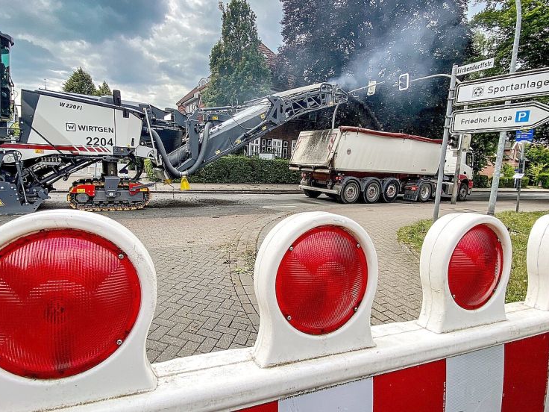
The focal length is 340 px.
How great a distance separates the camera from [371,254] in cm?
119

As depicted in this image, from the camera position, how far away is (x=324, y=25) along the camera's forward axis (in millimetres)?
22634

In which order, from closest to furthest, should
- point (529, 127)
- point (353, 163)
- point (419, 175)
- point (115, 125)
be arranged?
point (529, 127) → point (115, 125) → point (353, 163) → point (419, 175)

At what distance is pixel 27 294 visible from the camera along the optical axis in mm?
755

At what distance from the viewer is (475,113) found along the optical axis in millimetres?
5462

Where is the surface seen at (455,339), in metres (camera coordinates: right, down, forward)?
(0.64, 0.47, 1.27)

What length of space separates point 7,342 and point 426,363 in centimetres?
126

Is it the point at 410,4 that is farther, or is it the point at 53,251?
the point at 410,4

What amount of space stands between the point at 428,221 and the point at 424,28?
1783cm

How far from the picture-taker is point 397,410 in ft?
3.82

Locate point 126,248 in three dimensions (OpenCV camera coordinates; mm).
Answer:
(-374, 108, 832)

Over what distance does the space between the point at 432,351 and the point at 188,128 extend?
33.7 ft

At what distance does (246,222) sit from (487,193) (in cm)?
2254

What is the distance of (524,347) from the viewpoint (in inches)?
57.2

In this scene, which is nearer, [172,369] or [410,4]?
[172,369]

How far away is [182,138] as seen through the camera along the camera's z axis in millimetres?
10860

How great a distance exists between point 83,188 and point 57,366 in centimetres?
950

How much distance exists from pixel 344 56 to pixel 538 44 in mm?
10339

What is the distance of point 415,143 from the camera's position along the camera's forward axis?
16.2 m

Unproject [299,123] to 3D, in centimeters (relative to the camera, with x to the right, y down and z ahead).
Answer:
(195, -676, 2824)

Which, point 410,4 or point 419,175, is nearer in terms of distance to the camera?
point 419,175

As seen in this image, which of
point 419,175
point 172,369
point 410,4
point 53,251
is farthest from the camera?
point 410,4

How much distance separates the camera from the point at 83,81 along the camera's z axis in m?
43.1
